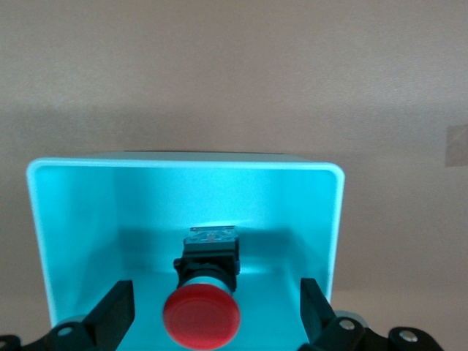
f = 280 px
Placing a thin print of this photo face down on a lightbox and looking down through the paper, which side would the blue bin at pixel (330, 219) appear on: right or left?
left
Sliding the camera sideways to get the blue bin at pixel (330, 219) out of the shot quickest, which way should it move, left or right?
left
